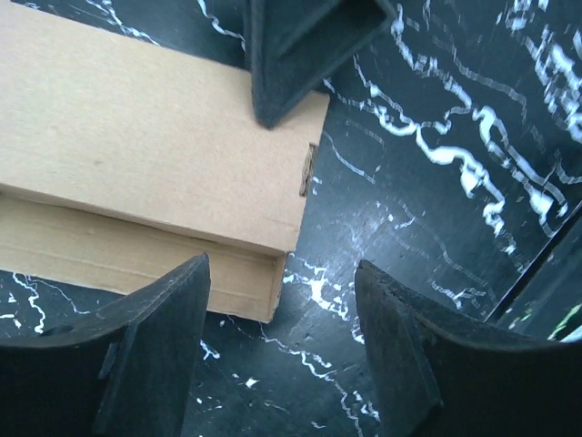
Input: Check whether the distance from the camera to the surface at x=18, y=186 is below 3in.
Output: no
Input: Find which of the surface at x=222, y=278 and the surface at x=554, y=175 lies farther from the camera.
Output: surface at x=554, y=175
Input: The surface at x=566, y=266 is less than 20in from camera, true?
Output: yes
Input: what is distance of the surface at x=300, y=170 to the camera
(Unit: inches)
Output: 7.6
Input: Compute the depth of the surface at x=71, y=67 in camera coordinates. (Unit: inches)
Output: 7.1
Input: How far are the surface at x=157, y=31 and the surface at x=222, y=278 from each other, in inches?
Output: 6.8
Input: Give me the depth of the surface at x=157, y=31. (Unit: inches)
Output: 9.4
